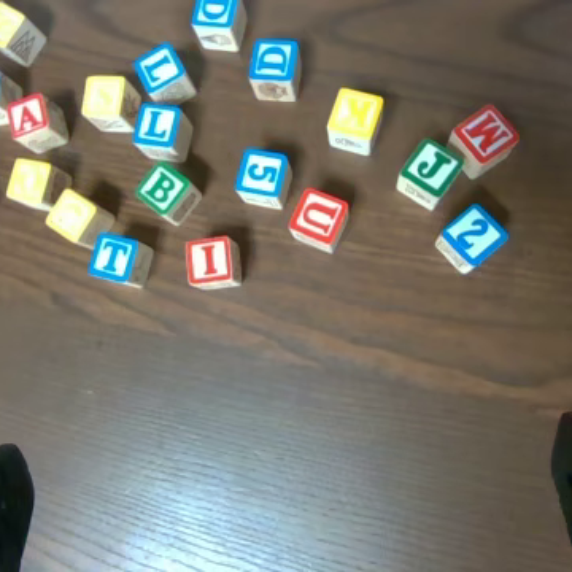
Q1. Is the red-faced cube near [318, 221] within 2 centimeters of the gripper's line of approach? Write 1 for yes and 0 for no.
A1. 0

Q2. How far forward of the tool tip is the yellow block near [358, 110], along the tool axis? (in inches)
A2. 11.0 inches

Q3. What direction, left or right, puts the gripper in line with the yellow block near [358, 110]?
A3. Right

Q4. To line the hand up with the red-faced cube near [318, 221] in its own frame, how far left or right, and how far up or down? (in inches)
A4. Right: 1.1 inches / down: 1.2 inches

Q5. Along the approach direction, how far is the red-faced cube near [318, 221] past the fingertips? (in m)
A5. 0.245 meters

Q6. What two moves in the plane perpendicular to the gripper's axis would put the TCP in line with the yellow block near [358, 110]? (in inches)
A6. Right: 2.1 inches / up: 1.4 inches

